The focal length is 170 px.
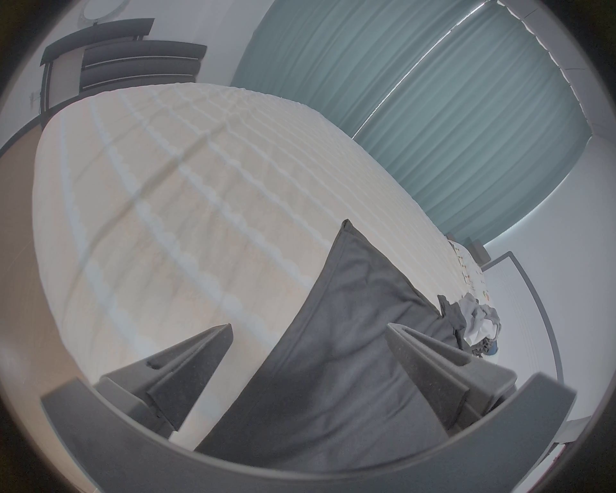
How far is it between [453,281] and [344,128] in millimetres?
1418

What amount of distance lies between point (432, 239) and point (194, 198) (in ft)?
3.179

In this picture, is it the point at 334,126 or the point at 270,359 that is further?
the point at 334,126

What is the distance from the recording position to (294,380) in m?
0.125

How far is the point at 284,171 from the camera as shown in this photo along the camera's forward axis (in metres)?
0.301

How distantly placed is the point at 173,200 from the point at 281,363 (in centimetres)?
20.4

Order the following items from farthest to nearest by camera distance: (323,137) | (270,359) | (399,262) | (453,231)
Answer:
1. (453,231)
2. (323,137)
3. (399,262)
4. (270,359)

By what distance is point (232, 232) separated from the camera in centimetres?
17.8

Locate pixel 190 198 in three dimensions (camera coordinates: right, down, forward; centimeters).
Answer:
(-13.8, -5.6, 16.7)

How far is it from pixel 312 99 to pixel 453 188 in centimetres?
147.0

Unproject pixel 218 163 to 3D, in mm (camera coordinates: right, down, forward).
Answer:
(-136, -127, 219)

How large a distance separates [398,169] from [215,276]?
1.586 metres

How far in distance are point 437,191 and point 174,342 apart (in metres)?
1.753

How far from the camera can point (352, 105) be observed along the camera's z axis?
43.64 inches

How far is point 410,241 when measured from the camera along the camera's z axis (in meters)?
0.493

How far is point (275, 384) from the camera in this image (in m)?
0.116

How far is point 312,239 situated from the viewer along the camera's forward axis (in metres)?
0.242

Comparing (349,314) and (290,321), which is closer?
(290,321)

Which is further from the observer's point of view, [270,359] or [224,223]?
[224,223]

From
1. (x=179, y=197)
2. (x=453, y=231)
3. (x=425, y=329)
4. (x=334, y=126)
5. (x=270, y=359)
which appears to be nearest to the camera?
(x=270, y=359)

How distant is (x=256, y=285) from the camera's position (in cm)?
16.1

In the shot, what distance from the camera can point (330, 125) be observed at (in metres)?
0.920

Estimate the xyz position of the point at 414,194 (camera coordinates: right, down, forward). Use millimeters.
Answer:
(969, -474, 1314)
